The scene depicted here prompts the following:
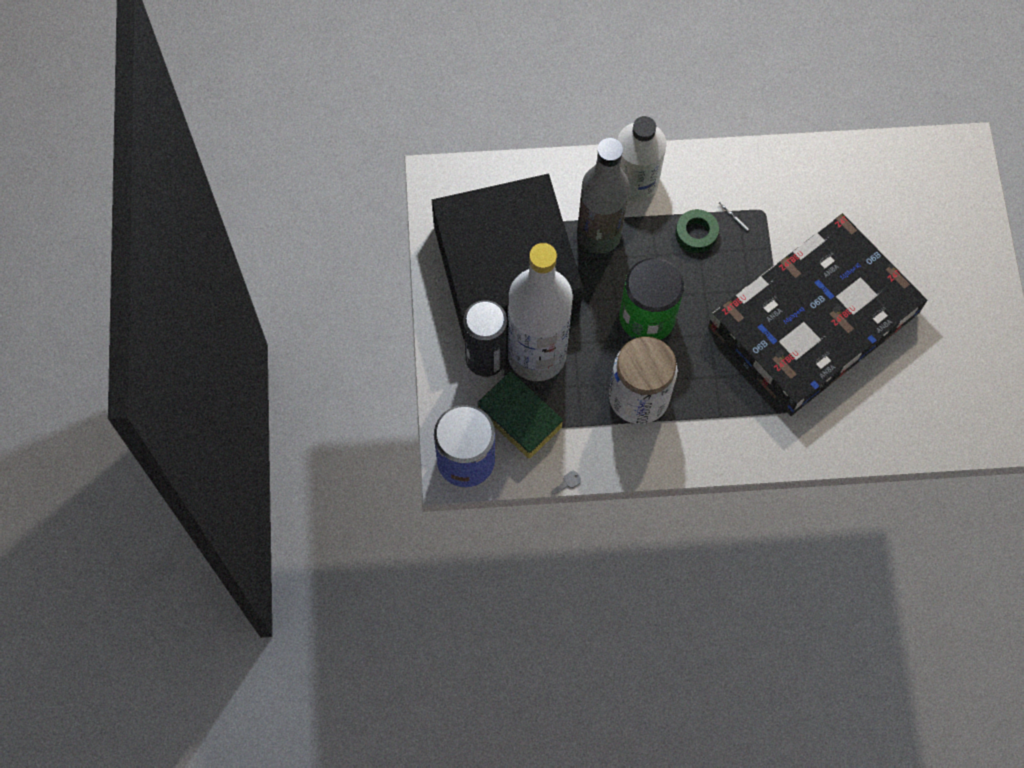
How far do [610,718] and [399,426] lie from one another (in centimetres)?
61.3

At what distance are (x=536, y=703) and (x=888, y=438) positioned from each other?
83.4 centimetres

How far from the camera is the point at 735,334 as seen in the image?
2031mm

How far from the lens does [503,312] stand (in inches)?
76.64

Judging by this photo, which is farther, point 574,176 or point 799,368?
point 574,176

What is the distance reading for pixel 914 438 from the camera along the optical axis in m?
2.036

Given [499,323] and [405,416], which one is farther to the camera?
[405,416]

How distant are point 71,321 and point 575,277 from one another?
116.9cm

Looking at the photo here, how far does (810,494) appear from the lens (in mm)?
2709

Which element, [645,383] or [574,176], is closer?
[645,383]

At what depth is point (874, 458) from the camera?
202.6cm

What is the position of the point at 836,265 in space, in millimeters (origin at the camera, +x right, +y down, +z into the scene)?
(422, -154, 2066)

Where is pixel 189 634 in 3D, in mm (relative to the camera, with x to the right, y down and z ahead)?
(-532, 413, 2617)

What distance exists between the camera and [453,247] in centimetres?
203.4

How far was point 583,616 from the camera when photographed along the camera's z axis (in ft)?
8.636

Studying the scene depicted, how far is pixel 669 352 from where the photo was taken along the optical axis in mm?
1946

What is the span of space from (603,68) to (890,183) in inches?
37.80
